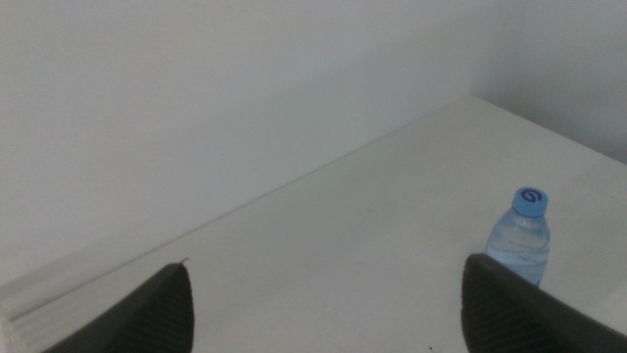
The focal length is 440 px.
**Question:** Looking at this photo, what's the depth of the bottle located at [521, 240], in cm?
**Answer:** It's roughly 45.9 centimetres from the lens.

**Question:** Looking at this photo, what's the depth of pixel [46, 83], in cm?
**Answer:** It's roughly 47.5 centimetres from the lens.

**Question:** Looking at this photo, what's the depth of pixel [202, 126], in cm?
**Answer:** It's roughly 60.5 centimetres from the lens.

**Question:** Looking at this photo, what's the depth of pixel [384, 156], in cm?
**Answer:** It's roughly 77.0 centimetres from the lens.

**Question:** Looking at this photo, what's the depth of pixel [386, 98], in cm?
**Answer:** It's roughly 77.6 centimetres from the lens.

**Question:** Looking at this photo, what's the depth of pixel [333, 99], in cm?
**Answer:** It's roughly 70.8 centimetres from the lens.

